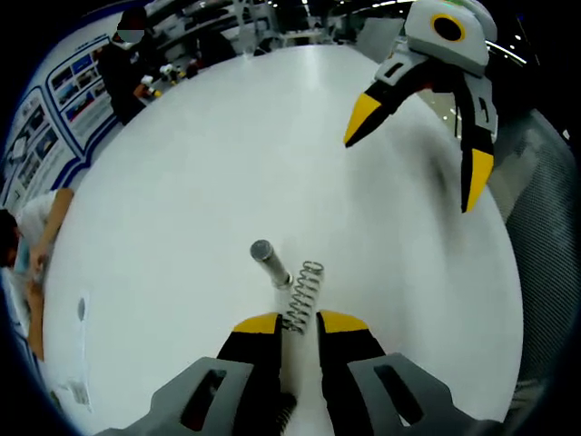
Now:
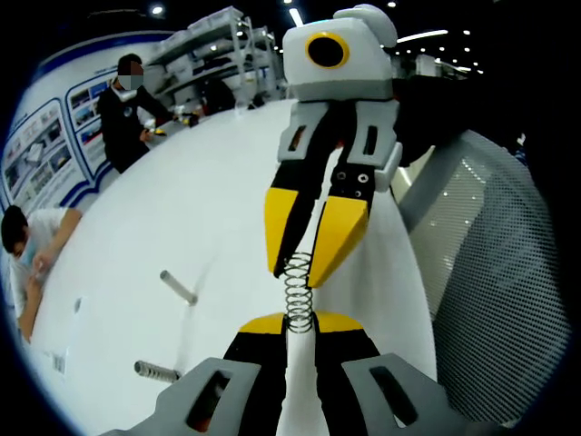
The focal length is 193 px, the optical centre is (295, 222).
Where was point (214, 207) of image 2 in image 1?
[266, 145]
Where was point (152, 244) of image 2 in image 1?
[178, 204]
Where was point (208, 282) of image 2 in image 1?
[299, 248]
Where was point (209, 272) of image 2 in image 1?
[295, 234]
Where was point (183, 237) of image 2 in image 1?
[229, 187]
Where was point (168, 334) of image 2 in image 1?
hidden
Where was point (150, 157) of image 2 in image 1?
[147, 113]
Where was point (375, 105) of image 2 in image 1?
moved
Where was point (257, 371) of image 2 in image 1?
on the gripper
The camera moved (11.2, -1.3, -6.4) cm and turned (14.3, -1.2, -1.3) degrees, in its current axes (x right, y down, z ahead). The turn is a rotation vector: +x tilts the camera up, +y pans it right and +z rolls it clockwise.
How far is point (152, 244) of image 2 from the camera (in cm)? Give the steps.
Same point in image 1: (178, 204)
Lens distortion: too large to triangulate
Depth by eye: about 27.1 cm
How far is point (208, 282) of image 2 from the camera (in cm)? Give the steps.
Same point in image 1: (299, 248)
Lens distortion: too large to triangulate
Depth by eye: about 21.1 cm
